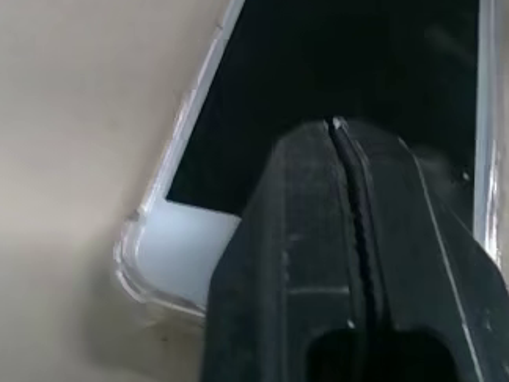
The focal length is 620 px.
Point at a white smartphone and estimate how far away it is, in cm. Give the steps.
Pixel: (347, 21)
Endpoints: (188, 95), (499, 98)
Span in the image = √((499 − 188)² + (98 − 95)²) = 311 px
Actual span ≈ 5.9 cm
Depth = focal length × actual span ÷ span in the image = 620 × 5.9 ÷ 311 = 11.8 cm
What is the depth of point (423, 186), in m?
0.08
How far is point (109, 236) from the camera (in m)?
0.10
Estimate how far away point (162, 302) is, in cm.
9.2
